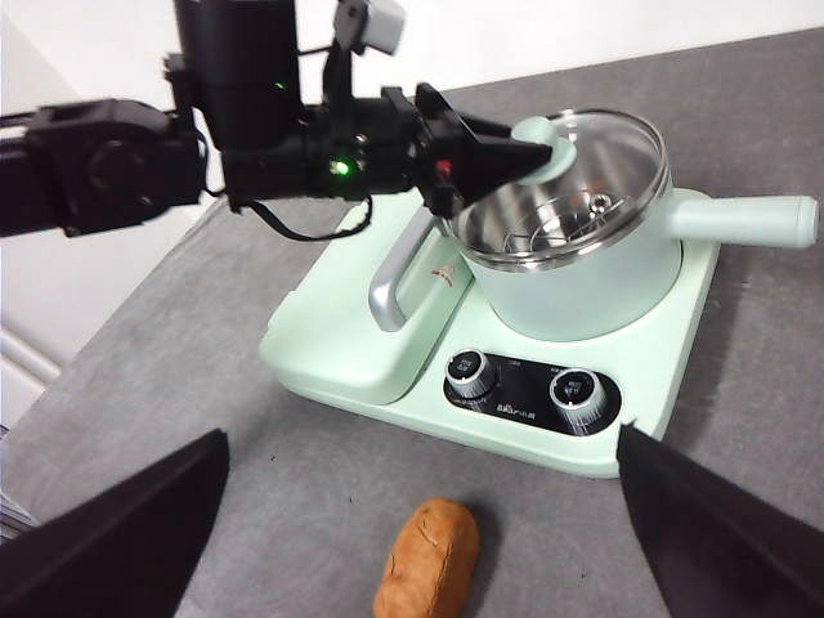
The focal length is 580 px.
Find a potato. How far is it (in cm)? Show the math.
Location: (428, 560)
Edges: (390, 552), (471, 575)
Span in pixels = √((471 − 390)² + (575 − 552)²) = 84 px
Actual span ≈ 5.7 cm
Depth = focal length × actual span / span in pixels = 580 × 5.7 / 84 = 39.4 cm
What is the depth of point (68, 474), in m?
0.681
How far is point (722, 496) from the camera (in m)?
0.090
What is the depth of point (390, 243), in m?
0.547
